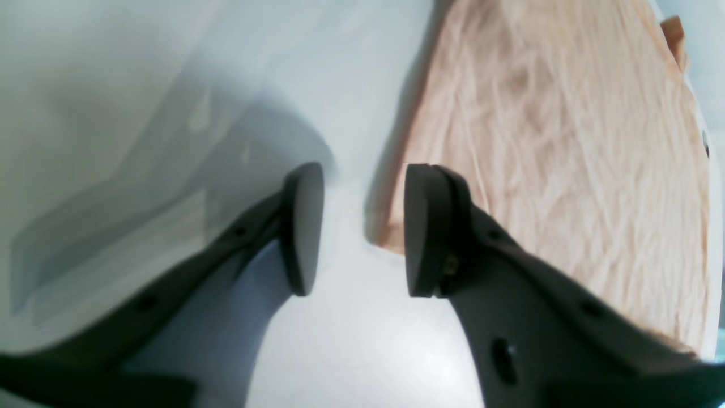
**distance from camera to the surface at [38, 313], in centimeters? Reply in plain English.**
Relative to the camera, the surface at [38, 313] sits at a depth of 8.1 cm.

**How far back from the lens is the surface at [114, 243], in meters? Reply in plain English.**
The distance from the camera to the surface at [114, 243] is 0.091 m.

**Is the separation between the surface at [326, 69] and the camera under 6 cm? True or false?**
False.

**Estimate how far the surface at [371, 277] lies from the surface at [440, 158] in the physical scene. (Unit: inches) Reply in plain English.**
As the crow flies, the surface at [440, 158] to the surface at [371, 277] is 2.8 in.

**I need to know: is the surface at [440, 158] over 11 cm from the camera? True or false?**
True.

